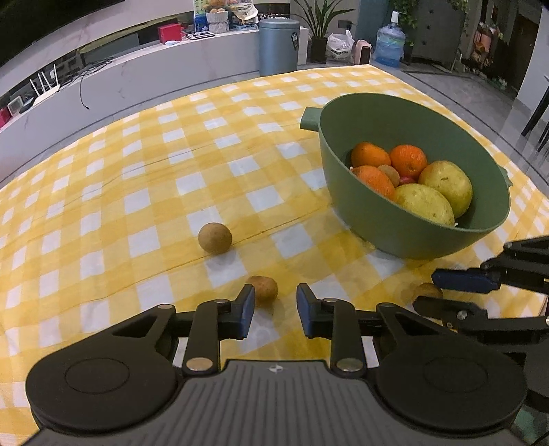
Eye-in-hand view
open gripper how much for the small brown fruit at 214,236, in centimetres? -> Roughly 2.8 cm.
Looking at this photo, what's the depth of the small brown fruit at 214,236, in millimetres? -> It's about 201 mm away.
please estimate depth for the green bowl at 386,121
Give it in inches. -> I'd say 10.4 in.
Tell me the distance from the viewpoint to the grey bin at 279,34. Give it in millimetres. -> I'd estimate 1175 mm.
